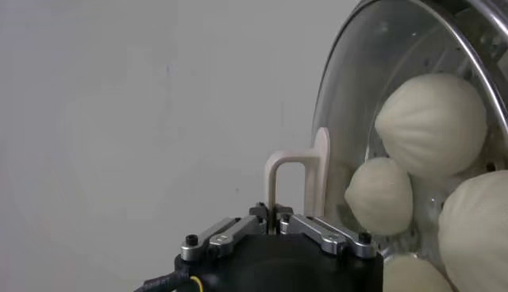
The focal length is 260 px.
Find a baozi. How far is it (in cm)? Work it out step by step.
Position in the image: (431, 124)
Edges: (398, 88), (471, 161)
Size in the image = √((471 - 398)² + (161 - 88)²) = 103 px
Physical size ≈ 7.0 cm
Depth = focal length × physical size / size in the image = 260 × 7.0 / 103 = 17.7 cm
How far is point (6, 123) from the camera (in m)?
0.49
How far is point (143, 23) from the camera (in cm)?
47.4
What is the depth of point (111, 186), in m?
0.50
